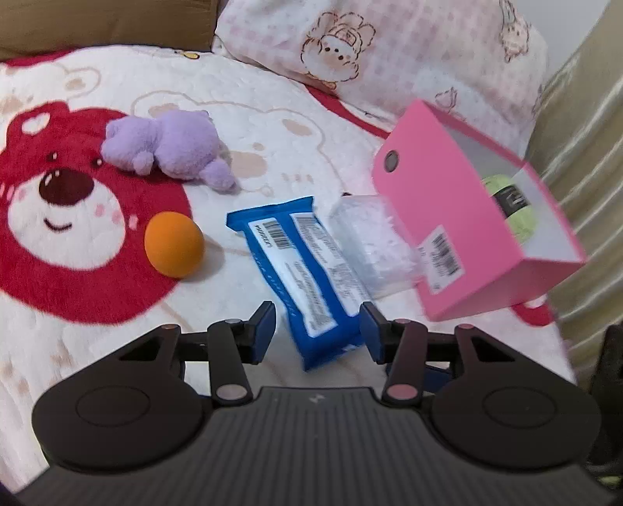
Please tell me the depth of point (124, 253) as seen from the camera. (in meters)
Approximately 0.165 m
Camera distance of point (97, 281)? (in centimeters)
Approximately 14.5 cm
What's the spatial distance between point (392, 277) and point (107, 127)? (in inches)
Approximately 10.6 in
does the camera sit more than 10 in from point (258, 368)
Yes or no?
No
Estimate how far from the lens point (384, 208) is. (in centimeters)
Approximately 26.5 cm
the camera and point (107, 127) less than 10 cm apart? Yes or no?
No
